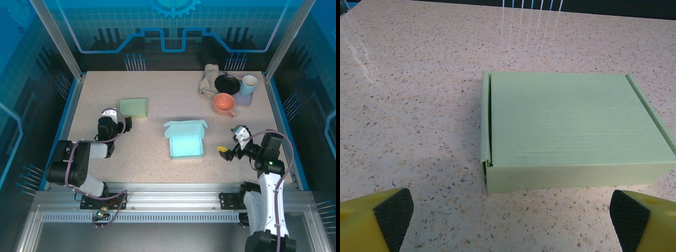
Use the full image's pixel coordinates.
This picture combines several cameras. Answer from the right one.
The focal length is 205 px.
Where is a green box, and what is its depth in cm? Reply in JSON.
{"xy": [576, 132], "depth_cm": 16.0}
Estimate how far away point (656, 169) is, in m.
0.157
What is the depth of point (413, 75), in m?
0.251
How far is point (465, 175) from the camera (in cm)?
17.5
